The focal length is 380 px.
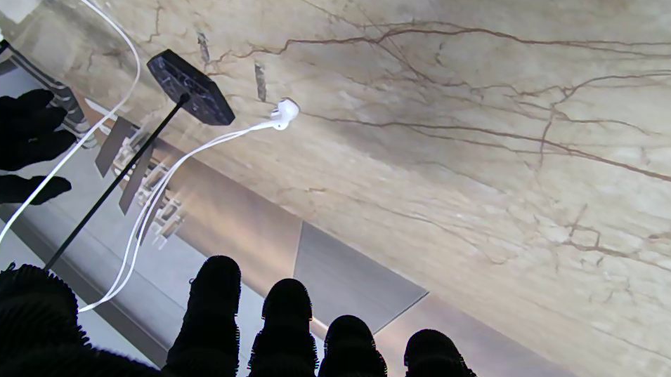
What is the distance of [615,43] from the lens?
13.4 centimetres

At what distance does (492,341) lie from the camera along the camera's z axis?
53.4 cm

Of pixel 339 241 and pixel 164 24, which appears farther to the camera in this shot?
pixel 339 241

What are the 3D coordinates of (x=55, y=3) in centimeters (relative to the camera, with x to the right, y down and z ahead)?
(-30.6, -20.4, 37.9)

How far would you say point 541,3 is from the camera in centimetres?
13.4

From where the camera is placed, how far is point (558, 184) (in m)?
0.21

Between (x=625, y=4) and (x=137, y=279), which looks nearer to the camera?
(x=625, y=4)

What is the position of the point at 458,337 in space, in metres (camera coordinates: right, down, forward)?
(0.161, 0.199, 0.541)

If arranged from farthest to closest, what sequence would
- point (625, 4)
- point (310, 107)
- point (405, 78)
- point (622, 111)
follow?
point (310, 107) > point (405, 78) > point (622, 111) > point (625, 4)

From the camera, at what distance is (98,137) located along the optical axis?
0.78 m

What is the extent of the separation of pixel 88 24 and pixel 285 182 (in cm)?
27.9

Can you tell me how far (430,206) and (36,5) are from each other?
20.36 inches

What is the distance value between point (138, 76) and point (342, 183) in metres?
0.29

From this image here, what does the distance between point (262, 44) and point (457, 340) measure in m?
0.47

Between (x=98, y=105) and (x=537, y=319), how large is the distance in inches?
33.88

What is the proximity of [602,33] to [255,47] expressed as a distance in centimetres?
18.3

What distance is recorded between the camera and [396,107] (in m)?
0.22

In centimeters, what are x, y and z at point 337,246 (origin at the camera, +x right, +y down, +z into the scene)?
(0.1, 8.8, 59.6)

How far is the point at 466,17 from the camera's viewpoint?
15.2cm

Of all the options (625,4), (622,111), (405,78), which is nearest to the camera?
(625,4)

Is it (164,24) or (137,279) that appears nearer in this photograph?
(164,24)

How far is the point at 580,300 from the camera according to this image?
300 mm

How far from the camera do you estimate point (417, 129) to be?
0.753 feet
